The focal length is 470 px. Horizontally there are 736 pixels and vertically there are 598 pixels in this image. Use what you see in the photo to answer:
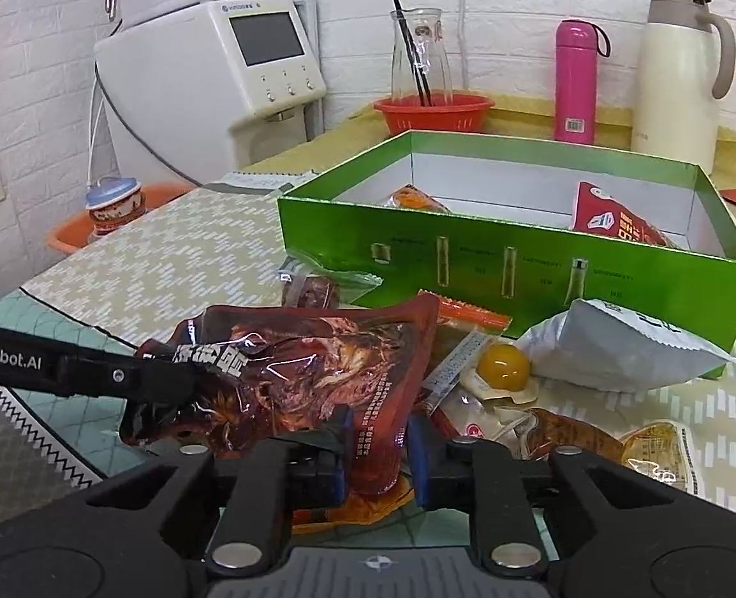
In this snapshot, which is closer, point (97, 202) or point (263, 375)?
point (263, 375)

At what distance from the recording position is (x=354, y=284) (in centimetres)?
28.2

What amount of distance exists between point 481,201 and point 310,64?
0.57 meters

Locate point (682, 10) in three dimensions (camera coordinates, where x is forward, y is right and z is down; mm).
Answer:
(440, 412, -384)

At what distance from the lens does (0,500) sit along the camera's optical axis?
17.8 centimetres

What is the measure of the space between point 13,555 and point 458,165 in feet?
1.48

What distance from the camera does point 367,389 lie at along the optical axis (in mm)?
166

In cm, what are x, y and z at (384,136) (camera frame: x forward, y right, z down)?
(74.4, 2.7, -26.4)

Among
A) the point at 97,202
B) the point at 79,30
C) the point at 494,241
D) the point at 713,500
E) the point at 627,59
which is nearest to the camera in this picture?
the point at 713,500

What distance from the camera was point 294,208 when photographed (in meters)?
0.29

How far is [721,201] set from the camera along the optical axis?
250 millimetres

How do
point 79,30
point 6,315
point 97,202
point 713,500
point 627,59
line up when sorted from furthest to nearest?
point 79,30 → point 97,202 → point 627,59 → point 6,315 → point 713,500

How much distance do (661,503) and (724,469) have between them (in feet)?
0.52

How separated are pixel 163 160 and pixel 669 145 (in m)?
0.90

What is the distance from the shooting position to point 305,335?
0.20 meters

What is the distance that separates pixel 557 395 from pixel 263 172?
0.52 meters

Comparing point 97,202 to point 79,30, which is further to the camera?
point 79,30

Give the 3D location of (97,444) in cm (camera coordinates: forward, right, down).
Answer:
(21.7, -14.5, 7.8)

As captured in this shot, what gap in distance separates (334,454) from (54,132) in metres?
1.14

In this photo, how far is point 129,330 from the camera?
31.1 cm

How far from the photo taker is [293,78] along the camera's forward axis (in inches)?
31.26

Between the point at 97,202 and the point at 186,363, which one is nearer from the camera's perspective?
the point at 186,363

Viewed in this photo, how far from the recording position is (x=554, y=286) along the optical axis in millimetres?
233
